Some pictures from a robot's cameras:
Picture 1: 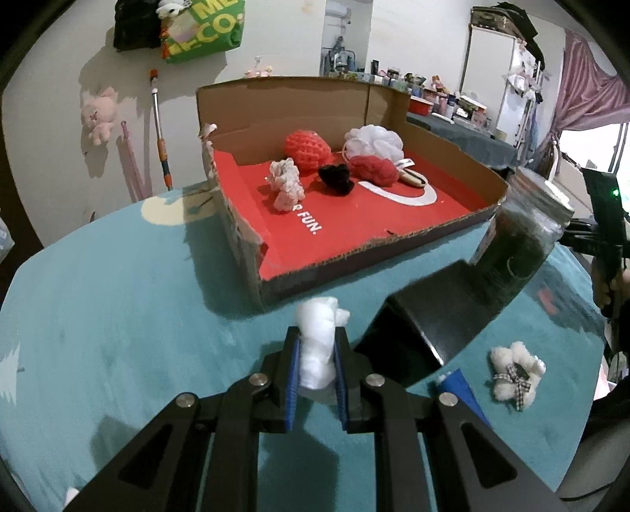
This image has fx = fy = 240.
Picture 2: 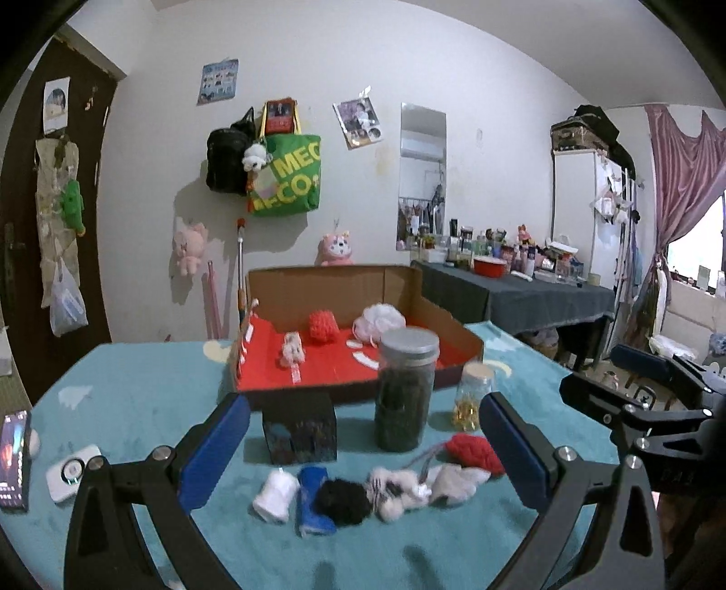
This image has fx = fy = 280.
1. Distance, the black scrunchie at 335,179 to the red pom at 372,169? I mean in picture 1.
Approximately 3 inches.
